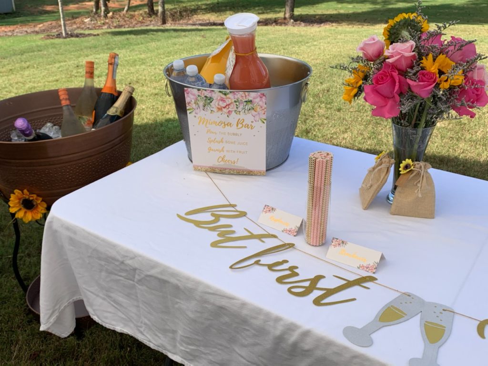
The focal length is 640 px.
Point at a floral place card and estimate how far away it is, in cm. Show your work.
Location: (227, 130)
Edge pixels: (203, 89), (253, 175)
Size in pixels = √((253 - 203)² + (175 - 89)²) = 99 px
Physical size ≈ 25.8 cm
Distance = focal length · physical size / size in pixels = 640 · 25.8 / 99 = 166.8 cm
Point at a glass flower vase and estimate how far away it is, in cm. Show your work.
Location: (407, 148)
Edge pixels: (386, 200), (417, 128)
Size in pixels = √((417 - 386)² + (200 - 128)²) = 78 px
Physical size ≈ 18.6 cm
Distance = focal length · physical size / size in pixels = 640 · 18.6 / 78 = 152.6 cm
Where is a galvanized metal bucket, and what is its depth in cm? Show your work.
Location: (276, 101)
Edge pixels: (167, 94), (300, 104)
Size in pixels = √((300 - 167)² + (104 - 94)²) = 133 px
Physical size ≈ 35.9 cm
Distance = focal length · physical size / size in pixels = 640 · 35.9 / 133 = 172.8 cm
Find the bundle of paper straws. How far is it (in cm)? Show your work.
Location: (319, 197)
Edge pixels: (314, 245), (321, 151)
Size in pixels = √((321 - 314)² + (245 - 151)²) = 94 px
Physical size ≈ 20.2 cm
Distance = focal length · physical size / size in pixels = 640 · 20.2 / 94 = 137.5 cm
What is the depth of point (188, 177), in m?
1.781
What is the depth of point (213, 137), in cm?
170.7
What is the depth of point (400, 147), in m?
1.546
